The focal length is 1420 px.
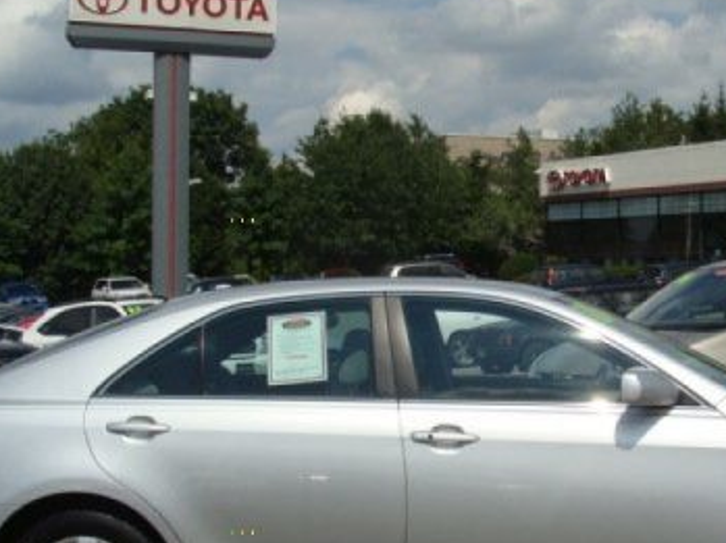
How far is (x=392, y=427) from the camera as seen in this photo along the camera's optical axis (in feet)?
18.2

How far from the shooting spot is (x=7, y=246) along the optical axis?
62.1 m

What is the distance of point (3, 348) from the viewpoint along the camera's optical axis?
17.1 m

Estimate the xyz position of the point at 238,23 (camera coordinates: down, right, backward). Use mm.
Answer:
(-6734, -3374, -39313)

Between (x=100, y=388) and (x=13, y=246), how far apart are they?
59.0 meters

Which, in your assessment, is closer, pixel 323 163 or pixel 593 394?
pixel 593 394

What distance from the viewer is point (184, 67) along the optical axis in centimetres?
3951

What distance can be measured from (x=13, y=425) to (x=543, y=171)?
50.4 metres

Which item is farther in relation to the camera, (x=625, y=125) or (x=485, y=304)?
(x=625, y=125)

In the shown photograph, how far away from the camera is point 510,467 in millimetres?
5457

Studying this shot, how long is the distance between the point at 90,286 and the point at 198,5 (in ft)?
96.7

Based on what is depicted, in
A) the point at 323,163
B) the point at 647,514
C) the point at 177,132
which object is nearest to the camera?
the point at 647,514

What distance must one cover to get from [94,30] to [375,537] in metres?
34.4

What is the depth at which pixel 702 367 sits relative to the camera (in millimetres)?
5865

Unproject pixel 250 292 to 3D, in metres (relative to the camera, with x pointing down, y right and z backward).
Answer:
(0.09, -0.47, -6.09)

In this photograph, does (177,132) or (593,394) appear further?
(177,132)

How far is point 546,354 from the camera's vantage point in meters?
5.74

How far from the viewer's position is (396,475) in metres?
5.50

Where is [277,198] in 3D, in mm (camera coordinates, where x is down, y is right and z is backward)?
(-3459, -4031, -68404)

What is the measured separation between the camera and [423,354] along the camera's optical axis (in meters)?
5.75

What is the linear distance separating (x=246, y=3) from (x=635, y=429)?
3517 cm

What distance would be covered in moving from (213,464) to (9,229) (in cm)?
5838

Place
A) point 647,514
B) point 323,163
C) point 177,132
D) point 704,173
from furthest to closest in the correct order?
point 323,163, point 704,173, point 177,132, point 647,514
